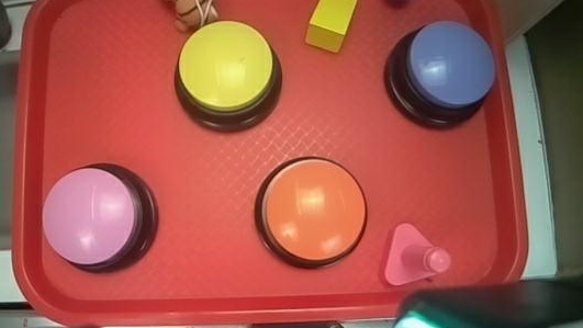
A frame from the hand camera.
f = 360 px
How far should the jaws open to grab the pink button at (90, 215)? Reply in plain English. I'd put it at 7.0 cm.
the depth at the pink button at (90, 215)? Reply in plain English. The camera is 25.4 cm from the pink button at (90, 215).
